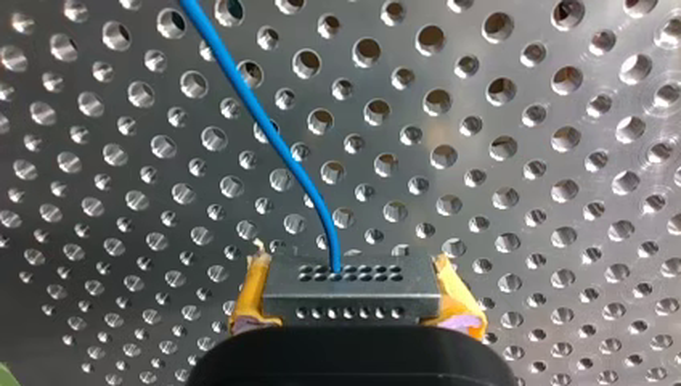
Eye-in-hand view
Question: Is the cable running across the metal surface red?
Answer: No, it's blue.

Question: Looking at this photo, would you say pixel x=394, y=180 is nearer to the camera than pixel x=286, y=340?
Answer: no

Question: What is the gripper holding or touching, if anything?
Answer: It appears to be holding a grey block with rows of small holes between its fingers.

Question: please estimate depth for the perforated table at x=521, y=200
Measure in centimetres. No need to be exact. Don't use digits.
Answer: eighteen centimetres

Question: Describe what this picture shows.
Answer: A gripper with yellow-orange material on its fingers is at a grey block with rows of small holes, with a blue wire running to the block, above a shiny metal surface full of round holes.

